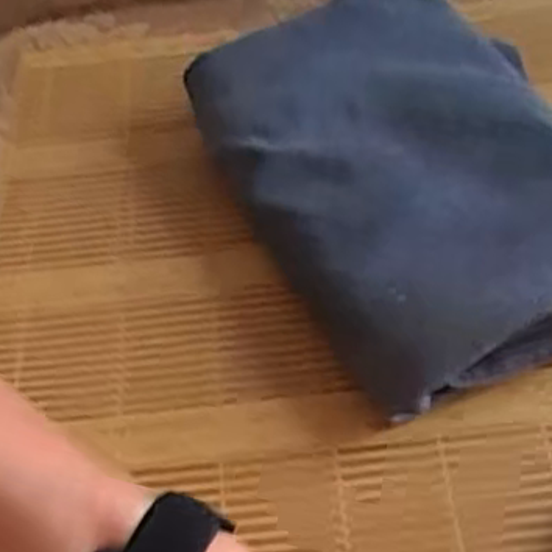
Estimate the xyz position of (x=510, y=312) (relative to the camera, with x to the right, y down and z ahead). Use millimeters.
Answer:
(100, 16, 415)

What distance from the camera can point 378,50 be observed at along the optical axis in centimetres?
55.7

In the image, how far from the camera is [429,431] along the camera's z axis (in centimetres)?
45.0

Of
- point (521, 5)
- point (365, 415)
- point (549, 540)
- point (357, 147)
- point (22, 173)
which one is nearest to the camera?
point (549, 540)

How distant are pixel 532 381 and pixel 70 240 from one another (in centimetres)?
26.5

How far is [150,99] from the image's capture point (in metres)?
0.62

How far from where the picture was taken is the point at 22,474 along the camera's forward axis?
0.28 metres

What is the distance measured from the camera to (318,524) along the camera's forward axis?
0.42 m

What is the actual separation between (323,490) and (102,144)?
10.52 inches

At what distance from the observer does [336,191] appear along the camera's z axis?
19.78 inches

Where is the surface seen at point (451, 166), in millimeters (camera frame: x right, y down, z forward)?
(90, -56, 506)

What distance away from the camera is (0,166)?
0.59m

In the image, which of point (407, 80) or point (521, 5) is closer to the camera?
point (407, 80)

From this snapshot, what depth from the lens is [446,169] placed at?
1.655 ft

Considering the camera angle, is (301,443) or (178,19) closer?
(301,443)

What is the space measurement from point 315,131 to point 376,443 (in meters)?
0.18

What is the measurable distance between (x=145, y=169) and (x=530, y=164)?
0.22 m

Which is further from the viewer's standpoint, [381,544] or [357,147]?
[357,147]

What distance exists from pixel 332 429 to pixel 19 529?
0.21 metres

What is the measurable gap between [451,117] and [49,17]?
0.30m

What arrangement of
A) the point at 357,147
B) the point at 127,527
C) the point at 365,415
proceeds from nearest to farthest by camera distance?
the point at 127,527 < the point at 365,415 < the point at 357,147

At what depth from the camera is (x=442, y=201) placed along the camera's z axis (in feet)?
1.61

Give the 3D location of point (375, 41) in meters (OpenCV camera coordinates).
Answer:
(0.056, -0.132, 0.558)
